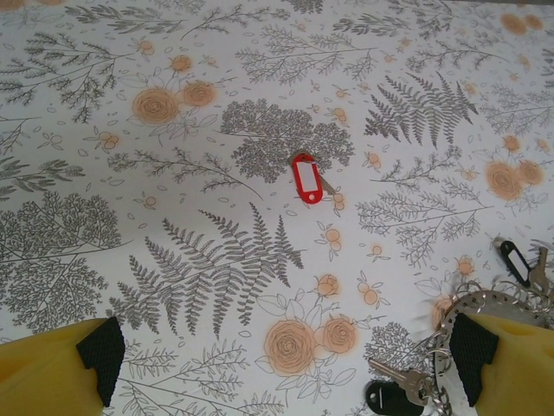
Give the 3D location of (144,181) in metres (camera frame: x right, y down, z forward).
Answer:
(-0.113, -0.022, 0.280)

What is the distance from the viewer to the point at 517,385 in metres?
0.070

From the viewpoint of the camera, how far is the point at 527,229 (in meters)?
0.348

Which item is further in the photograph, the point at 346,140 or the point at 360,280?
the point at 346,140

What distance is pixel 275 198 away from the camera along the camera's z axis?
11.82 inches

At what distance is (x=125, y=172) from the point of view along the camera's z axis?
0.280m

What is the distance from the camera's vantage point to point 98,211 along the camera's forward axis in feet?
0.867

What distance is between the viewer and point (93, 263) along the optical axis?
0.250m

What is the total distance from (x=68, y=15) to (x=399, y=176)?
14.14 inches

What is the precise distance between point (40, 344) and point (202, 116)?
0.266 metres

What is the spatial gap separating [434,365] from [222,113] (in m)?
0.289

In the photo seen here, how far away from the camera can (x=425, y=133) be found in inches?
14.36

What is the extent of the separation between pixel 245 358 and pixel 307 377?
0.050m

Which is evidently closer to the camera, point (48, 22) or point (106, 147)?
point (106, 147)

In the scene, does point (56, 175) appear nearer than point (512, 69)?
Yes

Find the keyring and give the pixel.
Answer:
(498, 305)

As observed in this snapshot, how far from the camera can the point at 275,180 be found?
30.6cm

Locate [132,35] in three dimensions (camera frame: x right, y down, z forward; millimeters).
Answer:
(-146, -171, 330)
